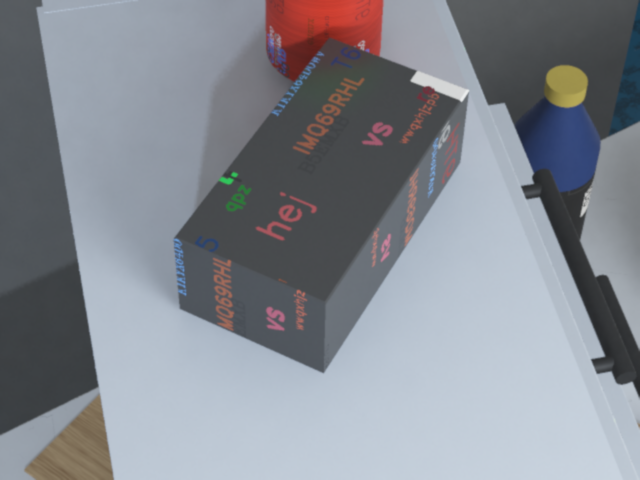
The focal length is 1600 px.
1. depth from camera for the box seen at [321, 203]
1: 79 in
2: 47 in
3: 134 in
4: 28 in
4: 28 in
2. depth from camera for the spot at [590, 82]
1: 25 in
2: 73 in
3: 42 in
2: 73 in
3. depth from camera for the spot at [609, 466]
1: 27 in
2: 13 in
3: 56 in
1: 27 in
